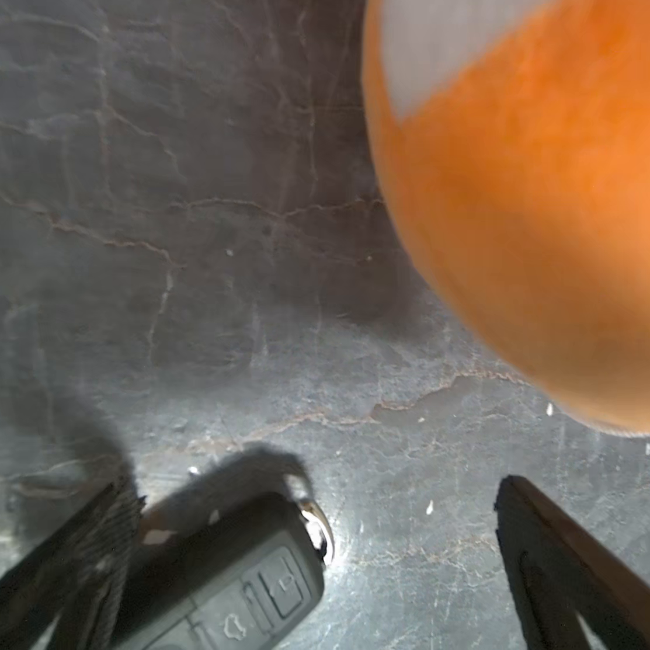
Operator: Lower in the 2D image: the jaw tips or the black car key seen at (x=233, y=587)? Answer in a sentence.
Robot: In the 2D image, the black car key seen at (x=233, y=587) appears lower than the jaw tips.
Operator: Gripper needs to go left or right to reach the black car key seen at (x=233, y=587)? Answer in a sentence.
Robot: For the black car key seen at (x=233, y=587), it's left.
